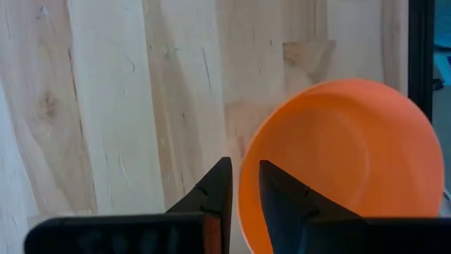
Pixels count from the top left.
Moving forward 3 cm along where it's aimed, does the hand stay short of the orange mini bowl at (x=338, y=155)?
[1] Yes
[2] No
1
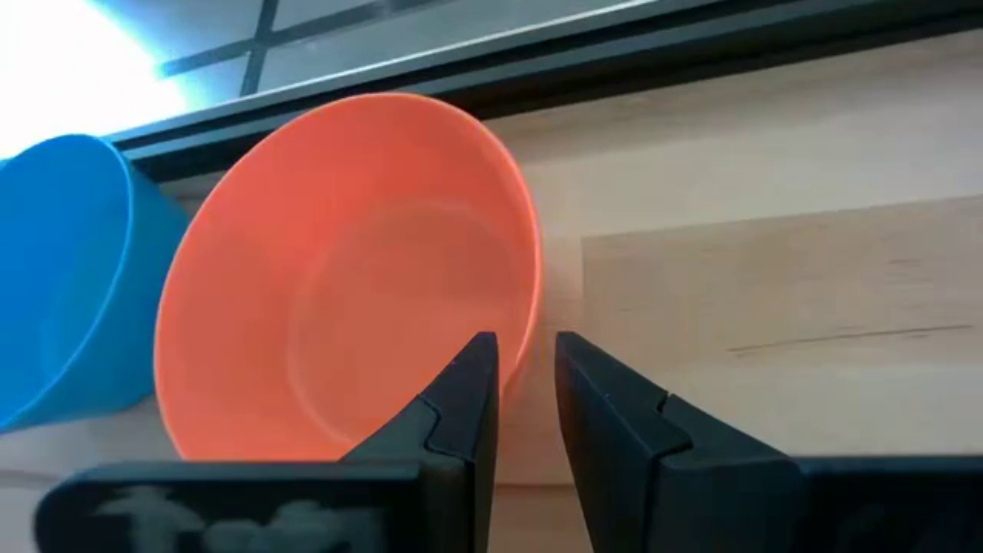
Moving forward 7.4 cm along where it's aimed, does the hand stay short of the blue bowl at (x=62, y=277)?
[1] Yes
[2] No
1
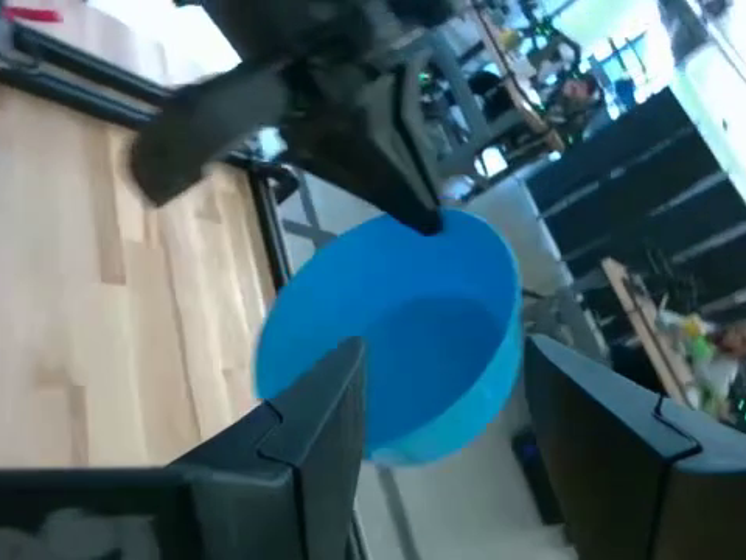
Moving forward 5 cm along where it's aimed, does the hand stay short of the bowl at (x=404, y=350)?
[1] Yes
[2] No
1
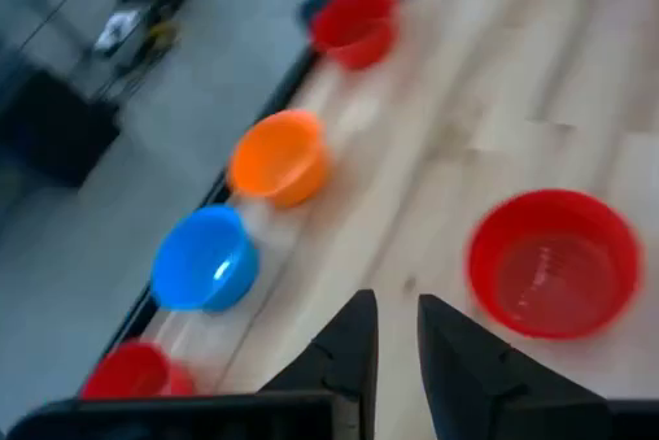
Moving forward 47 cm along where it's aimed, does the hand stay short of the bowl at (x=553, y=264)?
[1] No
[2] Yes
1
